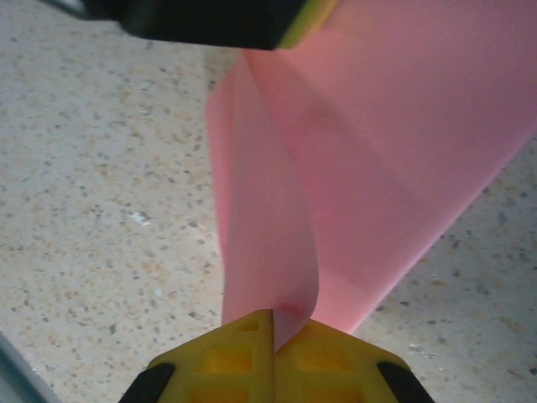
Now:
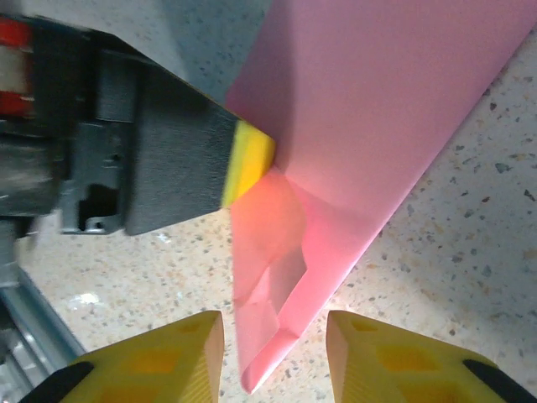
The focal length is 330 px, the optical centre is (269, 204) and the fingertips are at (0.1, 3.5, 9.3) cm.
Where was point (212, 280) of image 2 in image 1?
[207, 279]
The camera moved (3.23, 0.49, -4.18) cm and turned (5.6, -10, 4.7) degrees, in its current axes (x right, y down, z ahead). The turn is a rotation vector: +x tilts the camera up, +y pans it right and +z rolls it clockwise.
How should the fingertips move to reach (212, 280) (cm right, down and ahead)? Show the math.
Same point in image 1: (207, 279)
Lens distortion: small
With the camera's turn undone = (207, 279) rotated by (-5.6, 10, -4.7) degrees = (272, 315)
Shift in x = 272 - 212 = 60 px
Pixels from centre = 272 - 269 = 3 px
Depth = (focal length * move right - pixels from centre * move ahead) / shift = (330 * 3.23 - 3 * (-4.18)) / 60 = (1065.9 - (-12.54)) / 60 = 1078.44 / 60 = 18.0 cm
Right of the camera = (x - centre x) * depth / focal length = (212 - 269) * 18.0 / 330 = -3.1 cm
Down from the camera = (y - centre y) * depth / focal length = (280 - 204) * 18.0 / 330 = 4.1 cm
Offset = (right, down, depth) - fingertips = (-3.1, 4.1, 18.0) - (0.1, 3.5, 9.3) = (-3.2, 0.6, 8.7) cm
Is that point where the fingertips would close? no
